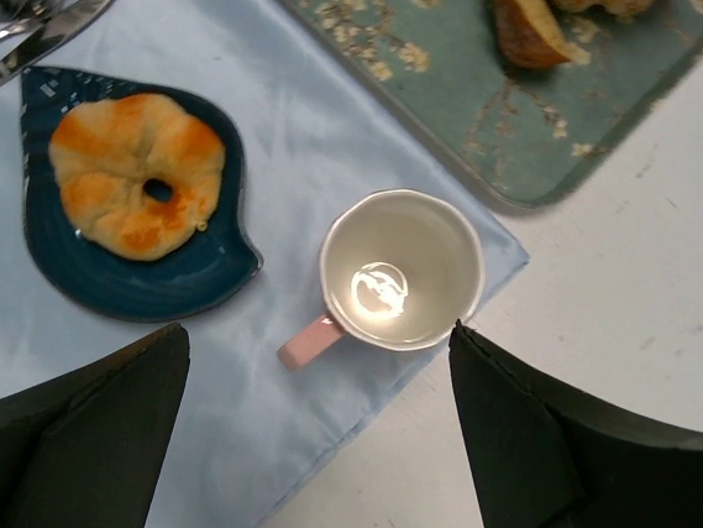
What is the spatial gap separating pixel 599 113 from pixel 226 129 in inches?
11.18

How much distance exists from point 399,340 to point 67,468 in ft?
0.631

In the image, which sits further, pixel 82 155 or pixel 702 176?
pixel 702 176

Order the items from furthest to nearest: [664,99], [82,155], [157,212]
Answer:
1. [664,99]
2. [157,212]
3. [82,155]

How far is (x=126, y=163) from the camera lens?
31.0 centimetres

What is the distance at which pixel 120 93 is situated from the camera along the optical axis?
13.17 inches

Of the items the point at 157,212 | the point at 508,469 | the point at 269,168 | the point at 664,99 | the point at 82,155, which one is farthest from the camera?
the point at 664,99

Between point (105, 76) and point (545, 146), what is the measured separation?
325 mm

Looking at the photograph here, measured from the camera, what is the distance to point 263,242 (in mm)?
352

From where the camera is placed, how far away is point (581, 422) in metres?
0.077

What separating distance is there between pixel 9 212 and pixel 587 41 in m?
0.460

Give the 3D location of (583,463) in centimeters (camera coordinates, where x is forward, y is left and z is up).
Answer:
(7.1, -3.4, -2.9)

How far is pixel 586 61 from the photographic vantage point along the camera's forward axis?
388 mm

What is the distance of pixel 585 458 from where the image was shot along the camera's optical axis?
0.232 ft

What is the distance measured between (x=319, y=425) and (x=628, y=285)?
0.251 meters

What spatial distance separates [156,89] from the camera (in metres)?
0.334

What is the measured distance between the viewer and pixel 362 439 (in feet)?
1.097

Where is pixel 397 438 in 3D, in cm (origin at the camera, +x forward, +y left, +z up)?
(33.6, -3.2, -12.3)

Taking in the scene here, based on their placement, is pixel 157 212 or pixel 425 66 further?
pixel 425 66

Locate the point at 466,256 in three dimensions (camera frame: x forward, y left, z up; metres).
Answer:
(0.256, -0.060, 0.004)

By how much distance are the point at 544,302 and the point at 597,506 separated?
311mm

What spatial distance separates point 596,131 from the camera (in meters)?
0.380

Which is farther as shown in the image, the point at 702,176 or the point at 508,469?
the point at 702,176
